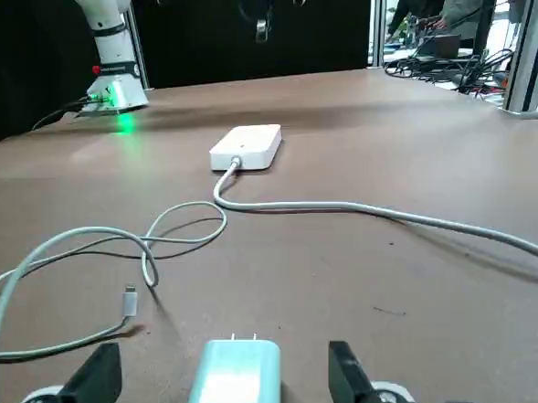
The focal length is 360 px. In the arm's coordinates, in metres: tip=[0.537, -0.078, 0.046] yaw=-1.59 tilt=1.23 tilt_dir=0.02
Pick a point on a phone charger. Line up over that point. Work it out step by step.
Phone charger: at (234, 389)
Going straight down, the gripper lands at: (233, 379)
Error right in the image ≈ 0.000 m
Error up in the image ≈ -0.005 m
Image right, in the arm's axes = (cos(yaw), sin(yaw)) = (cos(-1.59), sin(-1.59)) = (-0.019, -1.000)
Image up, in the arm's axes = (-sin(yaw), cos(yaw)) = (1.000, -0.019)
Move = error right * image right + error up * image up = 0.000 * (-0.019, -1.000) + (-0.005) * (1.000, -0.019) = (-0.005, 0.000) m
Goal = tip + move = (0.537, -0.078) + (-0.005, 0.000) = (0.532, -0.078) m
Distance to move = sqrt((-0.005)^2 + 0.000^2) = 0.005 m
Already lined up (within 0.02 m)? 0.005 < 0.02, so yes
